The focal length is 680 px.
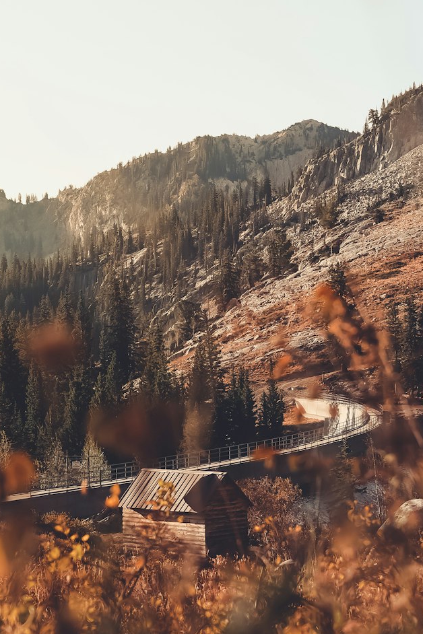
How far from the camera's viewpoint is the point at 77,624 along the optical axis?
4851 millimetres

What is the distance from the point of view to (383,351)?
137 inches

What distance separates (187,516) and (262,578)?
22036 millimetres

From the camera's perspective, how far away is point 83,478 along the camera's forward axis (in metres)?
45.6

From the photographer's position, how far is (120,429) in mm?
51612

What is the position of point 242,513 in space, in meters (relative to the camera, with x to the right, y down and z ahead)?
(1.25, 7.72, 27.08)

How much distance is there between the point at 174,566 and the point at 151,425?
146ft

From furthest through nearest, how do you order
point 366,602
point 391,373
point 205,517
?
point 205,517 → point 366,602 → point 391,373

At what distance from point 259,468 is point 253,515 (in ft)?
37.4

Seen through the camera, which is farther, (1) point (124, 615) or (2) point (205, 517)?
(2) point (205, 517)

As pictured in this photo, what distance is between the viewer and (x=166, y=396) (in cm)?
5254

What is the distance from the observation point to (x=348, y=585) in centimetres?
459

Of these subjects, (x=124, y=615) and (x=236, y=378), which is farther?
(x=236, y=378)

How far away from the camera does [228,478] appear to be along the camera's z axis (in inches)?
1066

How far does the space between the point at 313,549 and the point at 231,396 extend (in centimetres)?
4974

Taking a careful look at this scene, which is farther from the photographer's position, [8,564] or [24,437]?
[24,437]

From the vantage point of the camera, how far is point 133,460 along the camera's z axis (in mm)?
50292

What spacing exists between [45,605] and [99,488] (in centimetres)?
3651

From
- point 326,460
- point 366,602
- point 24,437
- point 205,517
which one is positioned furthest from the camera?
point 24,437

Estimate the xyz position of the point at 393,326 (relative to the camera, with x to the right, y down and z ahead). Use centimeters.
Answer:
(1374, 71, 5088)

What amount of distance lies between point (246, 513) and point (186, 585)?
904 inches

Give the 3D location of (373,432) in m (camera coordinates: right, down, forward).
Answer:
(10.11, 7.22, 42.37)

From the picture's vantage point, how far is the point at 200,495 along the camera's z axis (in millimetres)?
25627
